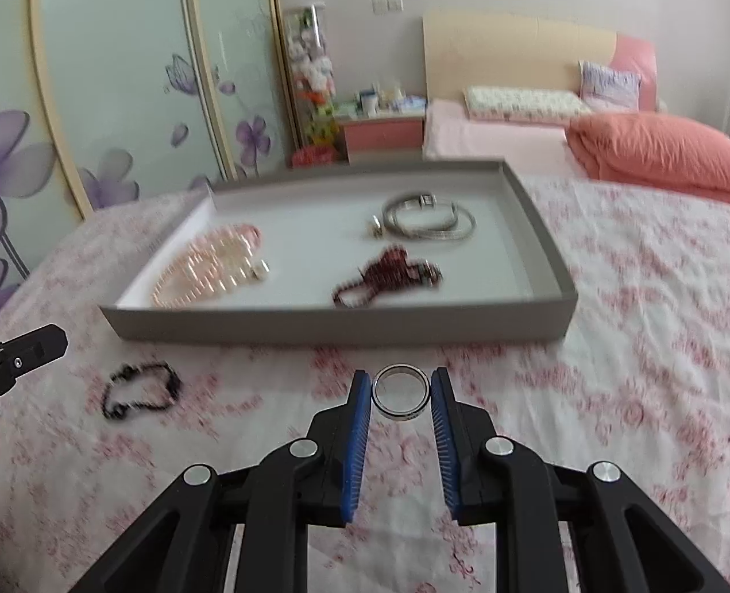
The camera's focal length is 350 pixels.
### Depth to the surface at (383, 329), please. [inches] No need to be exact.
Around 7 inches.

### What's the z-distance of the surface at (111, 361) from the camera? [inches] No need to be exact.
About 9 inches from the camera.

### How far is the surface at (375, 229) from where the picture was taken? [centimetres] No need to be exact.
I'd say 29 centimetres.

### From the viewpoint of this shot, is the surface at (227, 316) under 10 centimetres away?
nope

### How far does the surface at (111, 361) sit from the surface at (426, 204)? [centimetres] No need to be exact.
About 30 centimetres, straight-line.

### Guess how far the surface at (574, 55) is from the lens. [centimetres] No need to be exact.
Around 143 centimetres.

